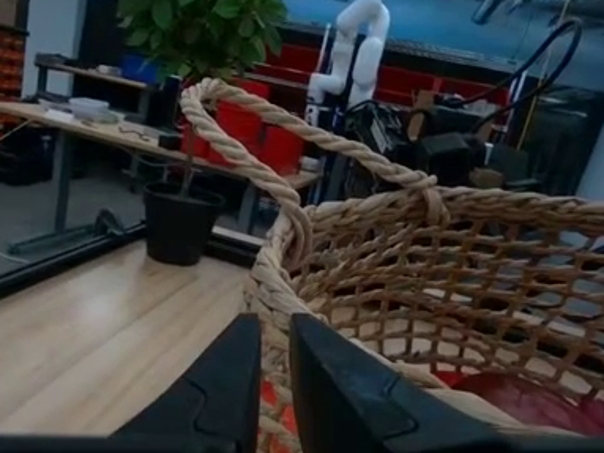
Operator: The surface at (223,390) and the surface at (571,139): distance, in meters?
Robot: 5.62m.
Operator: Between the surface at (522,29) and the surface at (338,90), how far is it, in meters?
Robot: 3.36m.
Operator: Report the depth value at the surface at (338,90). In meters, please.
Robot: 2.66m.
Operator: How much distance separates the camera from the surface at (156,153), in meters?
Robot: 2.59m.
Operator: What distance is the surface at (223,390) from the camera at, in meters?
Robot: 0.07m.
Operator: In the actual world, the surface at (451,40) is how far from the surface at (156,153), in meters?
Robot: 3.73m.
Operator: Identify the one closer to the camera: the surface at (571,139) or the surface at (287,223).
Robot: The surface at (287,223).
Operator: the surface at (451,40) further than 4m from cam
Return a boolean.
Robot: True
